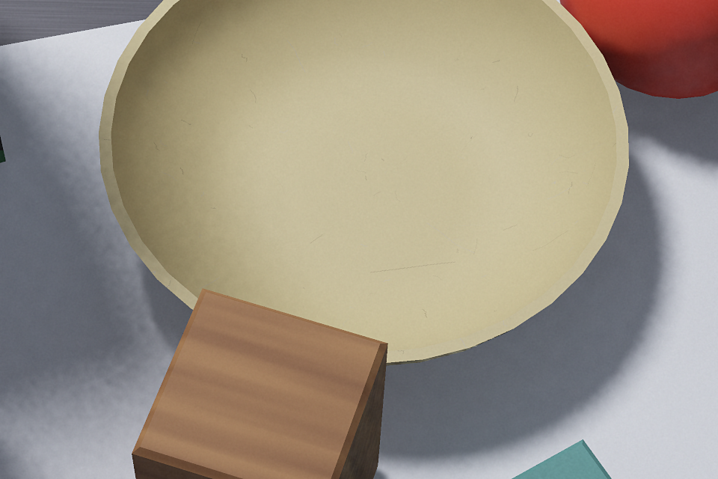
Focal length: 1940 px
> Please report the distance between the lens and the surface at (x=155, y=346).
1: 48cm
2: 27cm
1
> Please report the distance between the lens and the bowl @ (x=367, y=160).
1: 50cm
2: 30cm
1
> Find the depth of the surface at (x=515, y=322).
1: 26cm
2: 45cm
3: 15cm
2
